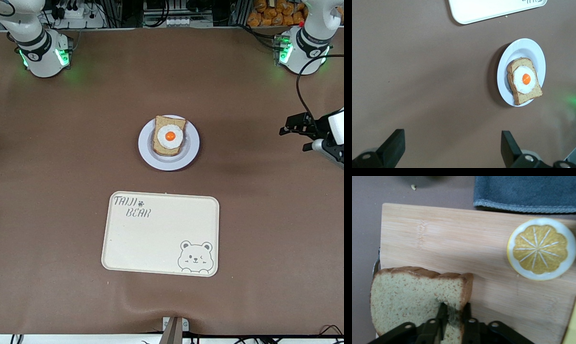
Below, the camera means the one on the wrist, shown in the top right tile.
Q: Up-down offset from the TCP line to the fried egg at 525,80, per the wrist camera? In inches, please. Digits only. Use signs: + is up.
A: 0.9
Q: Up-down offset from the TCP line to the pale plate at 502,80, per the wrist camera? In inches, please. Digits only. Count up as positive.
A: 1.0
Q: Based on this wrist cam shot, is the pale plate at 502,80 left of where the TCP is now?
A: no
